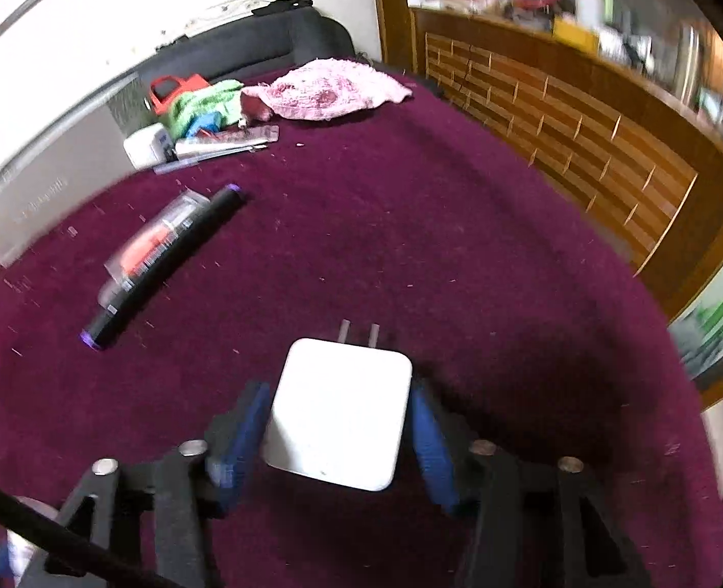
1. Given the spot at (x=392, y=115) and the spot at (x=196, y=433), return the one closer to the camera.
the spot at (x=196, y=433)
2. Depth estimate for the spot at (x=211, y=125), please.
0.264 m
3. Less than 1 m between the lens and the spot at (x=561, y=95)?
yes
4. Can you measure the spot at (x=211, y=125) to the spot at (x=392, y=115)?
0.182 m
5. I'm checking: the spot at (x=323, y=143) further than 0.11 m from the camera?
yes
